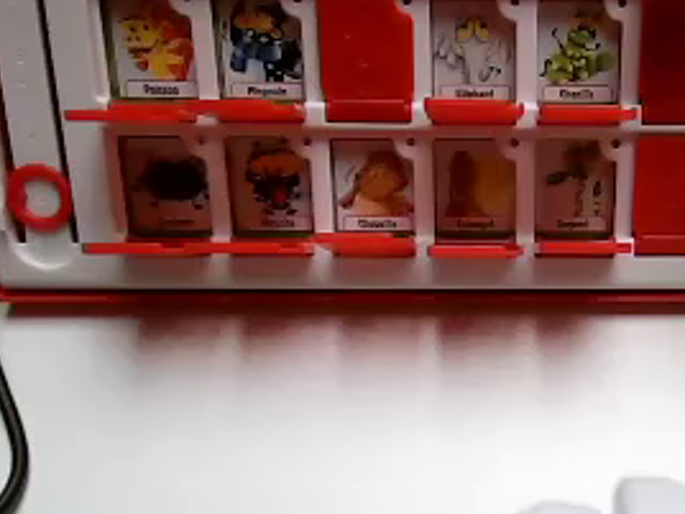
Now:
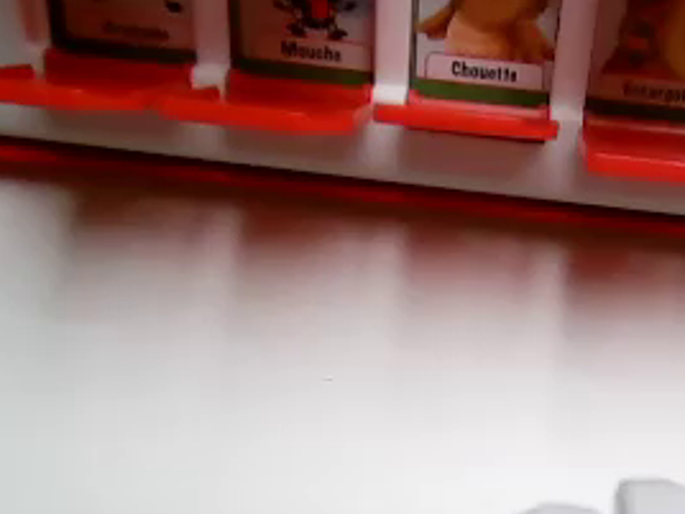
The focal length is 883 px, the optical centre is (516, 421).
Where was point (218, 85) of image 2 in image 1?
[225, 243]
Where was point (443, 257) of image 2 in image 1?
[365, 333]
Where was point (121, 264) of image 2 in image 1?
[170, 354]
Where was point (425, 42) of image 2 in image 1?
[342, 210]
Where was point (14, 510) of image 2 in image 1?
[115, 494]
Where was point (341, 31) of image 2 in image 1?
[293, 210]
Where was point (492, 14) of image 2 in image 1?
[377, 191]
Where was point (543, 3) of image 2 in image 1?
[405, 183]
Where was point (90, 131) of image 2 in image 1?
[151, 279]
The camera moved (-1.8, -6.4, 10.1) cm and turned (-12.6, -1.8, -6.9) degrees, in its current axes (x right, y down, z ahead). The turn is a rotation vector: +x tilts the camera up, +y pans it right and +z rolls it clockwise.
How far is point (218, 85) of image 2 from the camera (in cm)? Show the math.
Same point in image 1: (225, 243)
Lens distortion: small
Corrected for the turn = (225, 243) rotated by (12.6, 1.8, 6.9) degrees = (272, -4)
Parallax in y = -4 - 85 = -89 px
Pixels from centre = -4 - 421 = -425 px
Depth = (focal length * move down - pixels from centre * move ahead) / parallax = (883 * (-6.4) - (-425) * 10.1) / (-89) = (-5651.2 - (-4292.5)) / (-89) = -1358.7 / (-89) = 15.3 cm
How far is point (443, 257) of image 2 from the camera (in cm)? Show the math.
Same point in image 1: (365, 333)
Lens distortion: small
Corrected for the turn = (365, 333) rotated by (12.6, 1.8, 6.9) degrees = (411, 113)
Parallax in y = 113 - 257 = -144 px
Pixels from centre = 113 - 421 = -308 px
Depth = (focal length * move down - pixels from centre * move ahead) / parallax = (883 * (-6.4) - (-308) * 10.1) / (-144) = (-5651.2 - (-3110.8)) / (-144) = -2540.4 / (-144) = 17.6 cm
